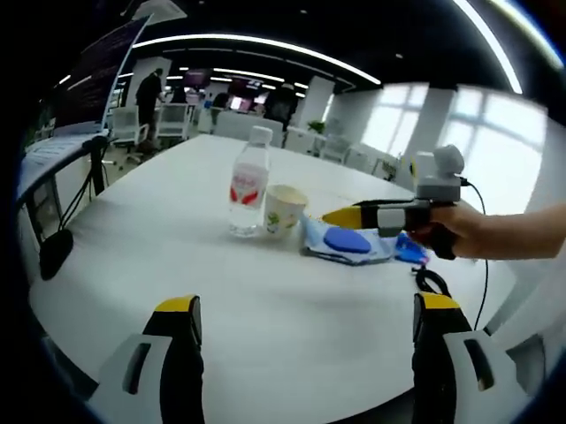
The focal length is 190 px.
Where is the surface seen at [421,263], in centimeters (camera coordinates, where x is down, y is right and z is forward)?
(11.6, 30.1, 39.2)

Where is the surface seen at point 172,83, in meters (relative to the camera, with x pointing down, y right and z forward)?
(-3.558, -3.429, 3.094)

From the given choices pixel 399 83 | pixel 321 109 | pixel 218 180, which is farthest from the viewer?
pixel 321 109

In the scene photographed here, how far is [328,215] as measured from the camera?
22.5 cm

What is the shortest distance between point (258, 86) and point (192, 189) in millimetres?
3264

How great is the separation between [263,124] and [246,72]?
4.71 metres

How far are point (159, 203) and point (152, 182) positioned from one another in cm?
11.5

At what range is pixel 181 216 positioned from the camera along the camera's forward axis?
29.4 cm

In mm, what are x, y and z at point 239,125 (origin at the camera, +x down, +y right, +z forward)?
(-581, -393, 1043)

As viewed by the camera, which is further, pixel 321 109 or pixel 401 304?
pixel 321 109

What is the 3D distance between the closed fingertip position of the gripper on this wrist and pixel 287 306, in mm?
112

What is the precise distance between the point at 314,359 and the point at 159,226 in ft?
0.99

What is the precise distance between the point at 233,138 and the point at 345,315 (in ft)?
3.76

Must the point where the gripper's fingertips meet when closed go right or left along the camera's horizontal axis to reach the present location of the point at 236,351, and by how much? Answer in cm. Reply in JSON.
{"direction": "left", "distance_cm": 6.3}

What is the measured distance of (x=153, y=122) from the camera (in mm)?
1924

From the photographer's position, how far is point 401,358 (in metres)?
0.17

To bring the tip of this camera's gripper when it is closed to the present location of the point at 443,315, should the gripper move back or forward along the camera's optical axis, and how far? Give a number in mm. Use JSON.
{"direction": "back", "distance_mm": 59}

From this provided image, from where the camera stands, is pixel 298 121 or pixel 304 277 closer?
pixel 304 277

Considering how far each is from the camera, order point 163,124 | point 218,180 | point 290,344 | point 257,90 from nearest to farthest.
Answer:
1. point 290,344
2. point 218,180
3. point 163,124
4. point 257,90

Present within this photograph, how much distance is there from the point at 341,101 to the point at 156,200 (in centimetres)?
643.7

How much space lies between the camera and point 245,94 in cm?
271.6

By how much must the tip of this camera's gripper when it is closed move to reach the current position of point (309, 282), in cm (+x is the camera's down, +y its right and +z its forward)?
(4.5, 1.5, 14.0)

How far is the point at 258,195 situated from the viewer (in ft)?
0.89

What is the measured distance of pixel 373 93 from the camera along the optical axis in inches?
151.64

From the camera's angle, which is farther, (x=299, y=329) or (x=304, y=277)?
(x=304, y=277)

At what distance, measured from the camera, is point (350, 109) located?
15.784ft

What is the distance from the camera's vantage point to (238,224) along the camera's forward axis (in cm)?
28.8
